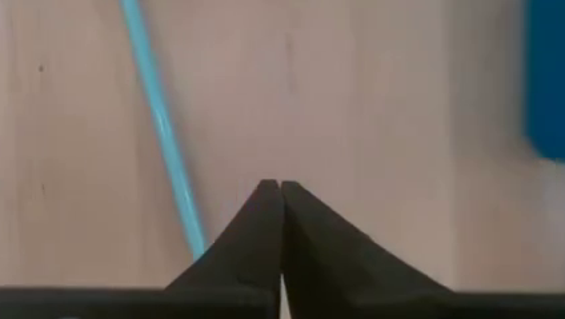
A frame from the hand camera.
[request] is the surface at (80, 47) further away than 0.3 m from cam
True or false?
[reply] False
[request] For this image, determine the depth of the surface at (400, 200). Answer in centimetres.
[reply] That's 19.2 cm.
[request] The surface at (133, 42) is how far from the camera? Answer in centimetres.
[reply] 16.0 cm.
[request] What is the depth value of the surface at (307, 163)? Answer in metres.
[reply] Roughly 0.181 m.
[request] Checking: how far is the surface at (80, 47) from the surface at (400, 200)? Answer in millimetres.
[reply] About 145 mm apart.
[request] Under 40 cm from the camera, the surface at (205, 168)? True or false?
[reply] True
